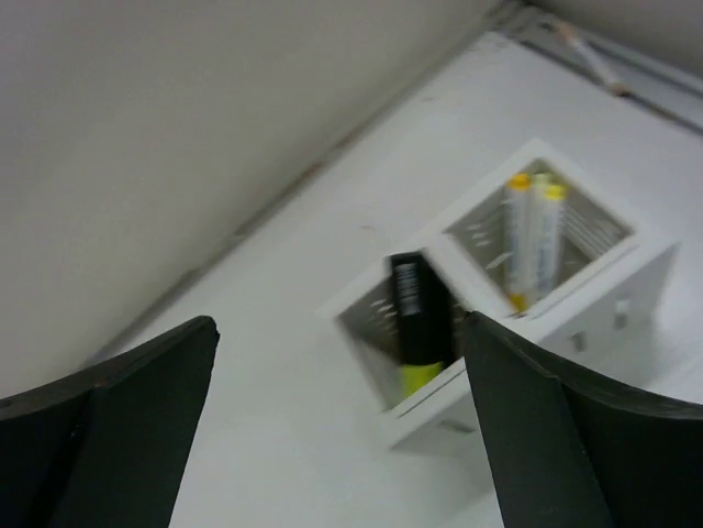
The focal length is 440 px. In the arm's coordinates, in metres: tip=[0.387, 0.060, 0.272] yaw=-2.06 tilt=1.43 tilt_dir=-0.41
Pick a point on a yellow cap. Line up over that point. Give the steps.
Yellow cap: at (521, 180)
Going straight down, the gripper lands at: (453, 395)
Error right in the image ≈ 0.060 m
Error up in the image ≈ 0.121 m
Image right, in the arm's axes = (cos(yaw), sin(yaw)) = (cos(-2.06), sin(-2.06)) = (-0.470, -0.883)
Image up, in the arm's axes = (-sin(yaw), cos(yaw)) = (0.883, -0.470)
Move = error right × image right + error up × image up = 0.060 × (-0.470, -0.883) + 0.121 × (0.883, -0.470) = (0.079, -0.110) m
Goal = tip + move = (0.387, 0.060) + (0.079, -0.110) = (0.466, -0.050) m
Length of the move = √(0.079² + (-0.110)²) = 0.135 m
Already lined up (within 0.02 m)? 0.135 ≥ 0.02, so no
